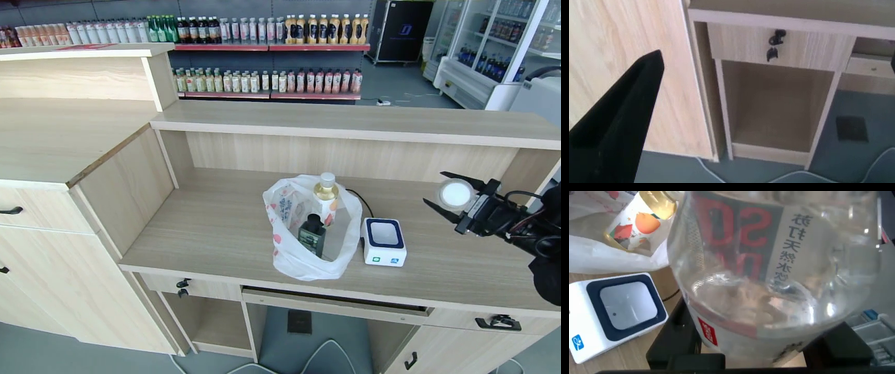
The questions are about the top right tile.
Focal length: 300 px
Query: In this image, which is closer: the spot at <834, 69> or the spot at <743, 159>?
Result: spot at <834, 69>
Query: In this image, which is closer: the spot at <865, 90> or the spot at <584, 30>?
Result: spot at <584, 30>
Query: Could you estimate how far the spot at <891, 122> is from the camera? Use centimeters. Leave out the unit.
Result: 116.4
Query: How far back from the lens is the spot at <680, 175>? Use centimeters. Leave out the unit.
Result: 109.5
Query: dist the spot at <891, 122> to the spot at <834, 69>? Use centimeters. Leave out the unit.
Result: 68.1
